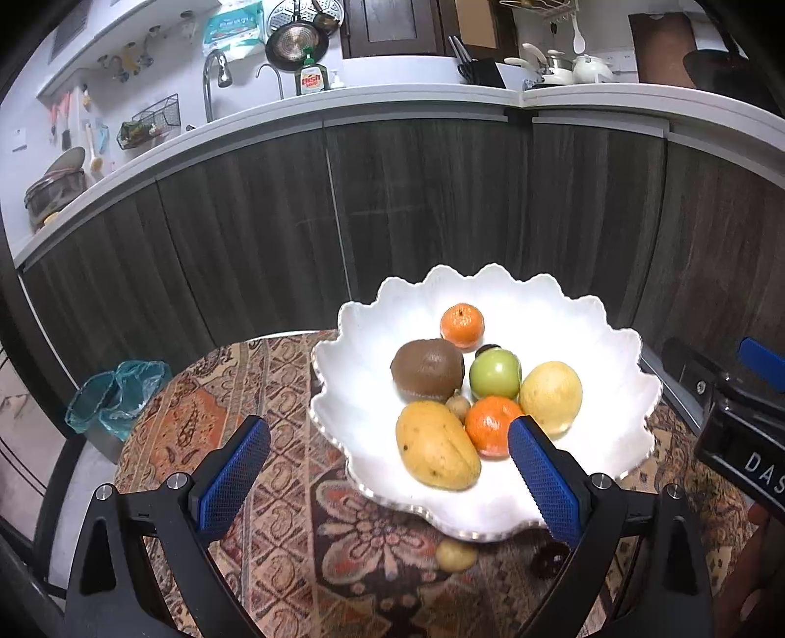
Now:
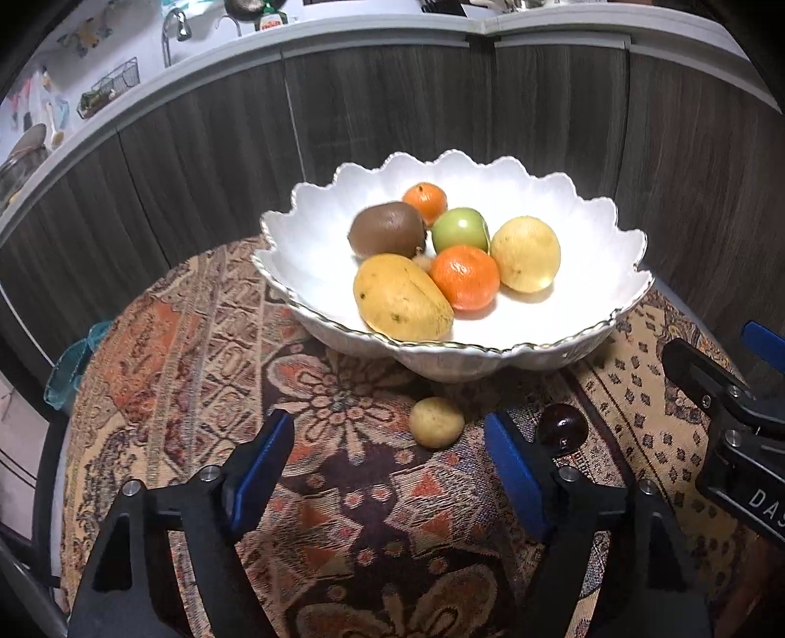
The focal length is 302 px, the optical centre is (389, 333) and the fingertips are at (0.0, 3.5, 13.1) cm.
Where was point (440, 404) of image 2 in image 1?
[461, 544]
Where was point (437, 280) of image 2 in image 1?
[470, 433]
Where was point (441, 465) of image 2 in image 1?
[457, 583]
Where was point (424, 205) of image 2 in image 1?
[462, 331]
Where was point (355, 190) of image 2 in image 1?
[397, 306]
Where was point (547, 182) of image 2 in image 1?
[580, 304]
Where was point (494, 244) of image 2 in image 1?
[524, 394]
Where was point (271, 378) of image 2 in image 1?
[319, 500]
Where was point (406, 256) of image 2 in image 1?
[445, 400]
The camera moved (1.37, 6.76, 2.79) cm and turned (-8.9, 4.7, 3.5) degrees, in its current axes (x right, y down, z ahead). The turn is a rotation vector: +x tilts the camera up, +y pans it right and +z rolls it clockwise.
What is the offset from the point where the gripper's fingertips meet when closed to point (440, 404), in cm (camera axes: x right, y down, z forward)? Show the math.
In image 1: (461, 544)
Lens distortion: too large to triangulate
Estimated depth ≈ 14.0 cm
Right of the camera = (x - centre x) × depth / focal length = (440 - 389) × 14.0 / 302 = 2.4 cm
Down from the camera = (y - centre y) × depth / focal length = (404 - 333) × 14.0 / 302 = 3.3 cm
From the fingertips = (right, down, depth) - fingertips = (2.4, 3.3, 14.0) - (0.0, 3.5, 13.1) = (2.4, -0.2, 0.9) cm
Between the fingers? maybe
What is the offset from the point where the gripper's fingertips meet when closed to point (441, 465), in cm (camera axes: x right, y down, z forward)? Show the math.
In image 1: (457, 583)
Lens distortion: too large to triangulate
Estimated depth ≈ 13.8 cm
Right of the camera ≈ 2.6 cm
Down from the camera ≈ 6.5 cm
From the fingertips = (right, down, depth) - fingertips = (2.6, 6.5, 13.8) - (0.0, 3.5, 13.1) = (2.6, 3.0, 0.7) cm
Between the fingers? no
